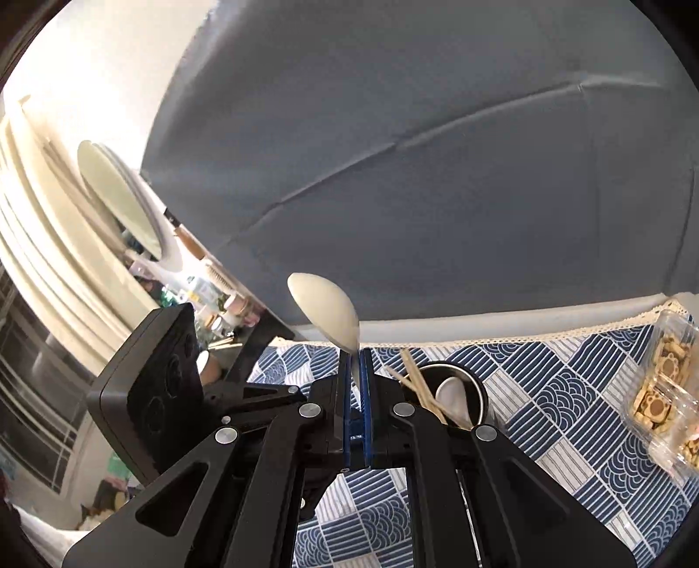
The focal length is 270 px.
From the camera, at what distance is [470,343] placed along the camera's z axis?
40.4cm

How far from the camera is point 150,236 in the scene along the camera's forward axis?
3.226 feet

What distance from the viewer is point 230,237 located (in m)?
0.54

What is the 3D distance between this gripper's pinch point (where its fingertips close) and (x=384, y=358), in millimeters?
378

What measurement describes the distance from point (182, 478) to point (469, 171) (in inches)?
12.37

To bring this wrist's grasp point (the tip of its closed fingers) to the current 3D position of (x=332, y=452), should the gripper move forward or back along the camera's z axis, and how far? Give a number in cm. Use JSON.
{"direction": "back", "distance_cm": 6.0}

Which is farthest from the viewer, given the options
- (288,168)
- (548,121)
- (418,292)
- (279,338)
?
(279,338)

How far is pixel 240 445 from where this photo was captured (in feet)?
0.21

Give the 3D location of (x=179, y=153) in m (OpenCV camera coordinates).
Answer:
(-0.322, -0.260, 0.388)

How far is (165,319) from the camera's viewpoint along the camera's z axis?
11.9 centimetres

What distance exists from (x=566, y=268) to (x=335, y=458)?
0.36m

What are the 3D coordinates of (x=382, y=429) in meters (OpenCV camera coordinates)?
(0.011, 0.045, 0.079)

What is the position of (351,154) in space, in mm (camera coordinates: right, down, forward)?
(3, -159, 286)

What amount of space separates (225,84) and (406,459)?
41.5cm

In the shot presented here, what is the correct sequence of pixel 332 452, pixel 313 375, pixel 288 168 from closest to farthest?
1. pixel 332 452
2. pixel 288 168
3. pixel 313 375

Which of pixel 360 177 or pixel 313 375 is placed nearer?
pixel 360 177

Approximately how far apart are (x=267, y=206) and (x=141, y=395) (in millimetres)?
386

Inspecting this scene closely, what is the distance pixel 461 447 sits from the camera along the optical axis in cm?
6.8

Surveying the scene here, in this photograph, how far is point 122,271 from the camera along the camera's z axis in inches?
36.20

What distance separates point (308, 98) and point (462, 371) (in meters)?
0.33

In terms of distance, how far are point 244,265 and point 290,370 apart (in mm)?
278

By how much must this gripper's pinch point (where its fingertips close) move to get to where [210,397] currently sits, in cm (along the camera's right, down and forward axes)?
(-9.6, 3.7, 2.9)

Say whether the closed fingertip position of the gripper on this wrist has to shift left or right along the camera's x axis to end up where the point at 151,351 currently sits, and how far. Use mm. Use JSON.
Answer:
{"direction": "left", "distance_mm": 87}

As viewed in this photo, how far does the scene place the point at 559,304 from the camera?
320 millimetres

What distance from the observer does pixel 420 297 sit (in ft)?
1.47

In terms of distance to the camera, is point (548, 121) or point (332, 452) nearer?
point (332, 452)

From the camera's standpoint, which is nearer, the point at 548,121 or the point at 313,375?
the point at 548,121
